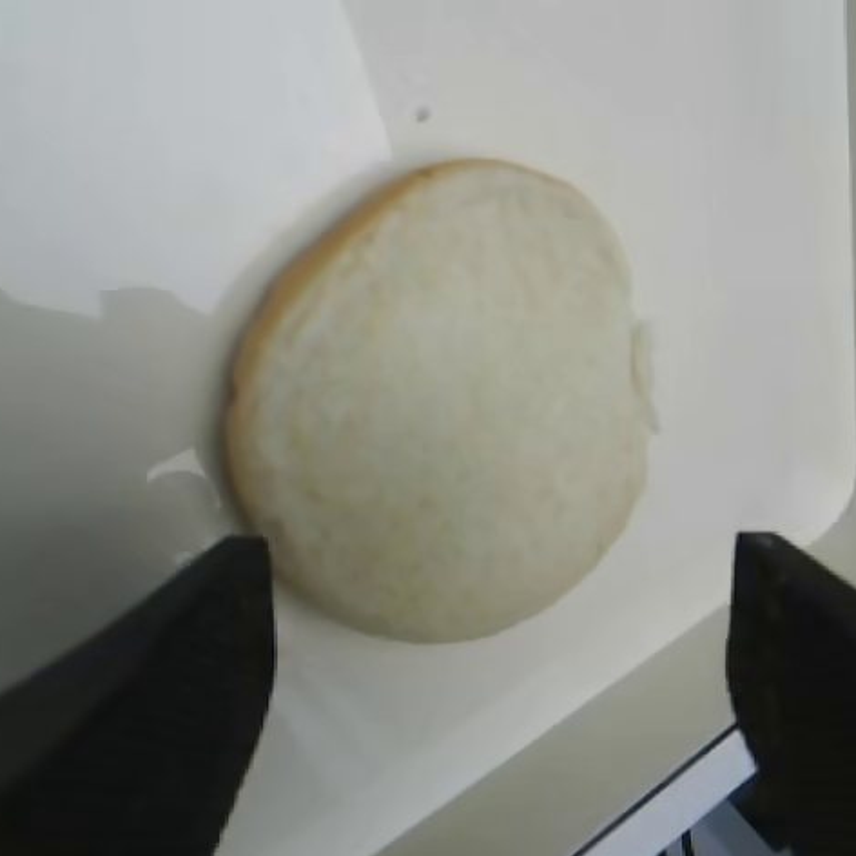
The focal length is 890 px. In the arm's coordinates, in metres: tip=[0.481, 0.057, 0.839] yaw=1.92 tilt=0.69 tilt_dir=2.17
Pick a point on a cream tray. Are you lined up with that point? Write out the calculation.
Cream tray: pixel (731, 218)
Going straight down, the gripper lands at: (349, 515)
Gap right in the picture ≈ 0.110 m
Gap up in the picture ≈ 0.048 m
Picture right, in the arm's axes = (cos(yaw), sin(yaw)) = (cos(1.92), sin(1.92)) = (-0.342, 0.940)
Picture up, in the arm's axes = (-sin(yaw), cos(yaw)) = (-0.940, -0.342)
Move = gap right × picture right + gap up × picture up = 0.110 × (-0.342, 0.940) + 0.048 × (-0.940, -0.342) = (-0.083, 0.087) m
New position = tip + move = (0.481, 0.057) + (-0.083, 0.087) = (0.398, 0.144) m
Length of the move = √((-0.083)² + 0.087²) = 0.120 m
Lined up (within 0.02 m)? 0.120 ≥ 0.02, so no
